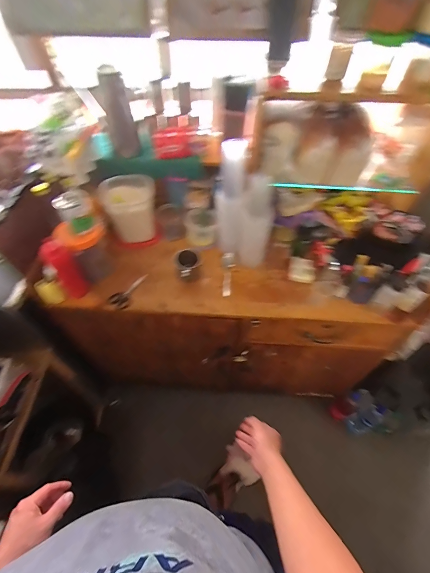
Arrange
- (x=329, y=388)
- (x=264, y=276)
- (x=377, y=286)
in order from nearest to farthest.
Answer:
(x=377, y=286)
(x=264, y=276)
(x=329, y=388)

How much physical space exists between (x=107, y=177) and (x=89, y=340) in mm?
570

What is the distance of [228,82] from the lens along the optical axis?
2.741ft

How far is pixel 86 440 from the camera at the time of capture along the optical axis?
1.018m

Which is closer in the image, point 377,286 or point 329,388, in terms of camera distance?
point 377,286

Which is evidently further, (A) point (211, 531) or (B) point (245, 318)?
(B) point (245, 318)

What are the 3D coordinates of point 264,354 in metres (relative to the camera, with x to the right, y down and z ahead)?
(0.193, 0.267, 1.120)

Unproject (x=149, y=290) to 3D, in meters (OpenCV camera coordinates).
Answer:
(-0.212, 0.012, 0.931)

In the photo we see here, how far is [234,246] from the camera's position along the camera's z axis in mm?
967

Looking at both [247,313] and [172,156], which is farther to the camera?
[172,156]

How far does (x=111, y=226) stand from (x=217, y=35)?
638 mm

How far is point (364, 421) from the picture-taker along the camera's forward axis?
1293 mm

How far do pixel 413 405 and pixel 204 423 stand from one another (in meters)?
0.853

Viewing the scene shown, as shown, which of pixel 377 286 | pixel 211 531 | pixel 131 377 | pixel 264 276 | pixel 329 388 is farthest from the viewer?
pixel 329 388

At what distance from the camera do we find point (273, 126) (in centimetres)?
72.8

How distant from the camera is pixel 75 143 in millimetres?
818

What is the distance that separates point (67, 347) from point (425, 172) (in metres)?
1.248

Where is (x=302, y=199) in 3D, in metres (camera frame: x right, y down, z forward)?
(0.294, -0.292, 0.962)

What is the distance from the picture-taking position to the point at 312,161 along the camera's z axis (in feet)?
2.516

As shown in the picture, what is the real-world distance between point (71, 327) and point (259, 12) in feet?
3.246

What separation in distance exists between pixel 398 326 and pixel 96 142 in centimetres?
113.5

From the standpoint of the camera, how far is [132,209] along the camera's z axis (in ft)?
3.171

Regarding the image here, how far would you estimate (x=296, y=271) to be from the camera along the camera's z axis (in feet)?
3.075
